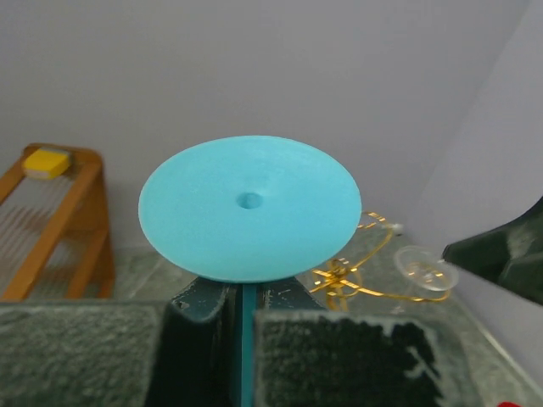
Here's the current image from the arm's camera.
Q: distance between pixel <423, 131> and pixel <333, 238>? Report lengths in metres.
0.858 metres
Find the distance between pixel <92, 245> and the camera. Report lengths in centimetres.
It's roughly 54.6 centimetres from the lens.
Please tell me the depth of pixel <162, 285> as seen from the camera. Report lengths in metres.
Its depth is about 0.700 metres.
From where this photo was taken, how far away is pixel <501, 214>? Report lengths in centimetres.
78.2 centimetres, roughly.
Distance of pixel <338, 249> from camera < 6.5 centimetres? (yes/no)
no
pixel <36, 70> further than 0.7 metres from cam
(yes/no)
no
